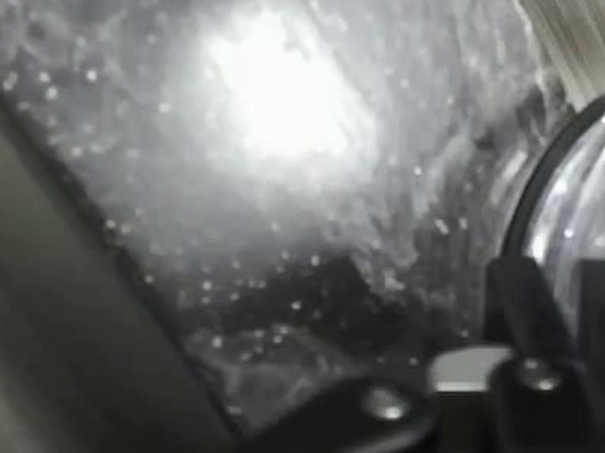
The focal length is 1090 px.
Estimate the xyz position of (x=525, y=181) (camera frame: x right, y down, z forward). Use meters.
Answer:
(0.038, -0.008, 0.184)

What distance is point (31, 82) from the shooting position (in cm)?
14.0

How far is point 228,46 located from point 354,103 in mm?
23

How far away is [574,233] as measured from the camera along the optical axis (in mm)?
183

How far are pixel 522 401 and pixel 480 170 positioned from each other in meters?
0.064

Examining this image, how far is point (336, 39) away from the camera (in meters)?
0.164

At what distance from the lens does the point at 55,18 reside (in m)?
0.141

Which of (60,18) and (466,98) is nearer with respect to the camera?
(60,18)

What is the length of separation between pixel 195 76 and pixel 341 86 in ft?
0.079

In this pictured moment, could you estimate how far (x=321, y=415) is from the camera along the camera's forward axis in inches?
4.68

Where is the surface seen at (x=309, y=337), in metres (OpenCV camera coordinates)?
(0.001, 0.017, 0.164)

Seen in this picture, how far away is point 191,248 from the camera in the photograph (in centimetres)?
15.3

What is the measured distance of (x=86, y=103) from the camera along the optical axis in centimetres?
14.4

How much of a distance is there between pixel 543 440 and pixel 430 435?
0.051ft

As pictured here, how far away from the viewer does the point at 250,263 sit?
158 millimetres

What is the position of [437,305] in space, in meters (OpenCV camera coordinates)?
(0.022, 0.013, 0.176)

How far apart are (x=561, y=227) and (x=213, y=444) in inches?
2.67

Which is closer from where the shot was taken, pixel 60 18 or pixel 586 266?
pixel 60 18

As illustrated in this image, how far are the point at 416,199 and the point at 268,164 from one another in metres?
0.026

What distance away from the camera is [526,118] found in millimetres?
184
